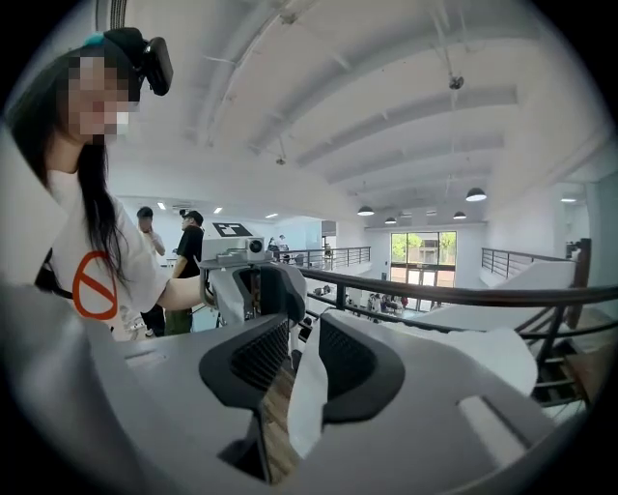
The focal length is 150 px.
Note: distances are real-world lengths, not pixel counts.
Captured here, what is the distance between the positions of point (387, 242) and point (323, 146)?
6.200 m

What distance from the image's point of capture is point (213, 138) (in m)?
2.482

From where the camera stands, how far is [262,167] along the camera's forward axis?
3674mm

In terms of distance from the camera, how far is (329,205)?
215.72 inches

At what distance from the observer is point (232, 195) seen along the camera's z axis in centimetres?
334.4

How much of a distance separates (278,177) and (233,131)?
71.03 inches

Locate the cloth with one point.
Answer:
[309,392]

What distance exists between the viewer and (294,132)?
9.376 ft

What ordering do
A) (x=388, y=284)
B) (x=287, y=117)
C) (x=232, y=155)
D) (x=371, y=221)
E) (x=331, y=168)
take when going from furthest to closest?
(x=371, y=221), (x=331, y=168), (x=232, y=155), (x=287, y=117), (x=388, y=284)

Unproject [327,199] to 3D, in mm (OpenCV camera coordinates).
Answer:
(765, -1693, 5382)

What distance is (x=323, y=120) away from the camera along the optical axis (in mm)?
2503

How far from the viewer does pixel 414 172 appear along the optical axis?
3.701 meters

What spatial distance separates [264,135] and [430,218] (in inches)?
271.64

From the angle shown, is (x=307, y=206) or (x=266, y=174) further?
(x=307, y=206)

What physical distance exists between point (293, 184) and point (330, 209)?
184.9cm

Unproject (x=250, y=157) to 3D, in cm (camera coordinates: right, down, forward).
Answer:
(-152.0, -231.5, 339.9)

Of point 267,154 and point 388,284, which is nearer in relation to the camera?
point 388,284

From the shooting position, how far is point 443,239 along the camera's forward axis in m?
5.241
